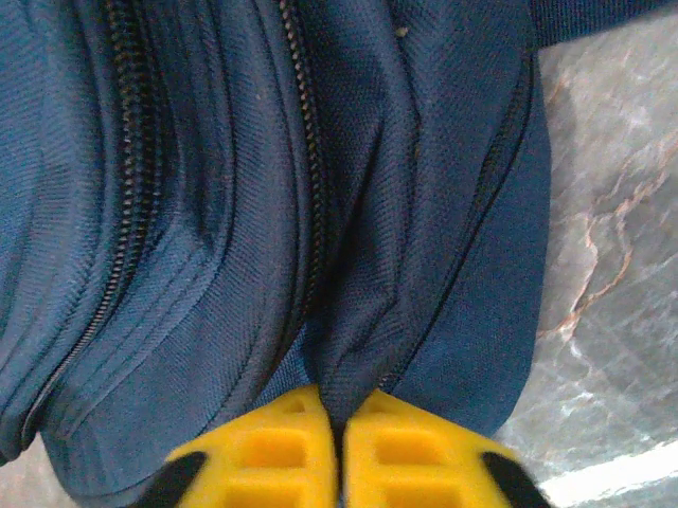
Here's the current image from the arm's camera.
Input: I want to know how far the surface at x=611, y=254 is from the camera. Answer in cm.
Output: 12.5
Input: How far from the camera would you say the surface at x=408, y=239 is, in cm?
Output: 8.0
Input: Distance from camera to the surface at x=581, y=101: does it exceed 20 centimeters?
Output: No.
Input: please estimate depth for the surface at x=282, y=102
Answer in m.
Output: 0.075
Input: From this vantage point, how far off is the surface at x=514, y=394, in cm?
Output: 13.9
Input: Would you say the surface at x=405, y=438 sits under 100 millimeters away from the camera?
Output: Yes.
